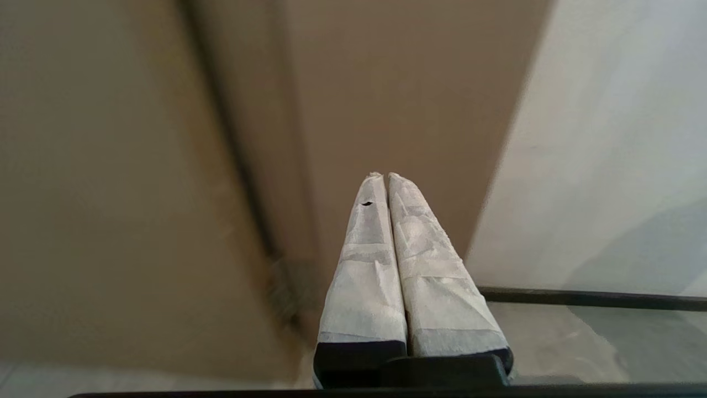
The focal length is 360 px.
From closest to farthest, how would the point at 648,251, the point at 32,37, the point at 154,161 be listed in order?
the point at 32,37, the point at 154,161, the point at 648,251

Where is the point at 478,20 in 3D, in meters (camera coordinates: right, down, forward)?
(0.088, -0.131, 0.255)

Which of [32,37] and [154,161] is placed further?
[154,161]

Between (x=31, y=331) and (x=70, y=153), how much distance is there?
497mm

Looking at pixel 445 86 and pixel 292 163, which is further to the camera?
pixel 292 163

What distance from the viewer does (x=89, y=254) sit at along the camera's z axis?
415 mm

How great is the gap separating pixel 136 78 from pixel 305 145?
0.149 metres

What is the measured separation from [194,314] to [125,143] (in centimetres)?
29.5

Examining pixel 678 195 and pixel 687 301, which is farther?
pixel 687 301

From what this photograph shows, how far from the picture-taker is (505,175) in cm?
56.8

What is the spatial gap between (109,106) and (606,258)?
0.823 metres

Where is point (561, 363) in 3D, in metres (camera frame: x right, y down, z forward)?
(0.419, 0.321, 0.723)

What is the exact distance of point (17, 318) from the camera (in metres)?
0.564

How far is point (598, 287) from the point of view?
776 millimetres

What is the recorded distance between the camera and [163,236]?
1.233 ft

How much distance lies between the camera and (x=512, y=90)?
29.1 cm

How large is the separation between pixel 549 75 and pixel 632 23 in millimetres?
92

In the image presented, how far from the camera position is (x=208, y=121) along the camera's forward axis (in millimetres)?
309

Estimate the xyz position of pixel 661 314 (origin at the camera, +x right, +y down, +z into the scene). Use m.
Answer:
(0.672, 0.239, 0.782)

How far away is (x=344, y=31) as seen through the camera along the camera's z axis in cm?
26.8

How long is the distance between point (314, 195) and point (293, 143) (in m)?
0.070

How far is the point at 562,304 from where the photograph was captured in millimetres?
808

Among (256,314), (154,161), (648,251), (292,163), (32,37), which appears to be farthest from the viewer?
(648,251)
